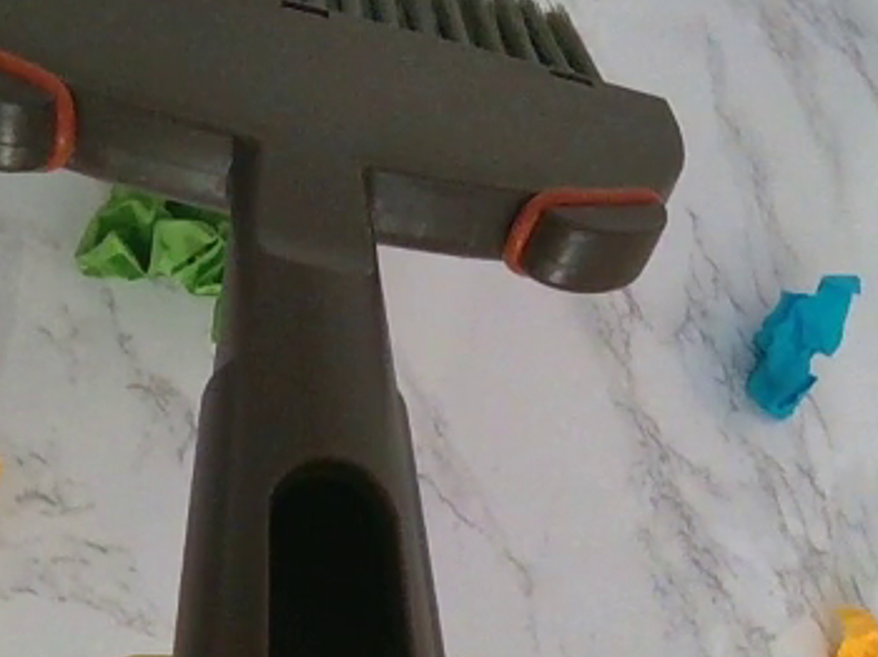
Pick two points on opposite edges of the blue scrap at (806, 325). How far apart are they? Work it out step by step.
Real span ≈ 5.6 cm
Edge pixels: (755, 402), (839, 277)
Span in pixels = sqrt((839 - 755)^2 + (402 - 277)^2) = 151 px
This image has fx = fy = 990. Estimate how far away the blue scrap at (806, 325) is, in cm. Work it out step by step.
Depth = focal length * real span / span in pixels = 990 * 5.6 / 151 = 36.7 cm
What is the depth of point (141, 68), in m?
0.141
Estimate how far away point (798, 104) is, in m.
0.425
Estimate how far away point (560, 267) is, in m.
0.154
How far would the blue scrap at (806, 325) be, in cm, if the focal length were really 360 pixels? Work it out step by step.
Depth = focal length * real span / span in pixels = 360 * 5.6 / 151 = 13.4 cm
